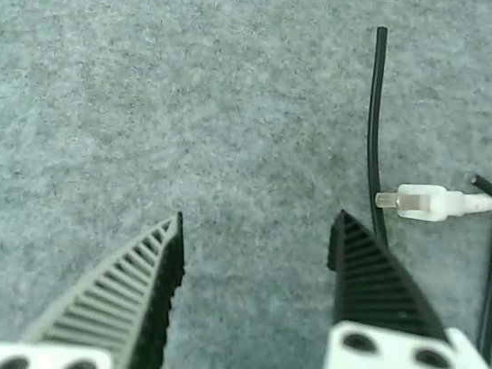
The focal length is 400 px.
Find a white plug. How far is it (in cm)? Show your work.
Pixel: (430, 202)
Endpoints: (435, 185), (435, 220)
Size in the image = 220 − 185 = 35 px
Physical size ≈ 1.4 cm
Distance = focal length × physical size / size in the image = 400 × 1.4 / 35 = 16.0 cm
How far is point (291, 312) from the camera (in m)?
0.160
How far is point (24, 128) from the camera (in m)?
0.184
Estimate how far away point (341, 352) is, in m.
0.072
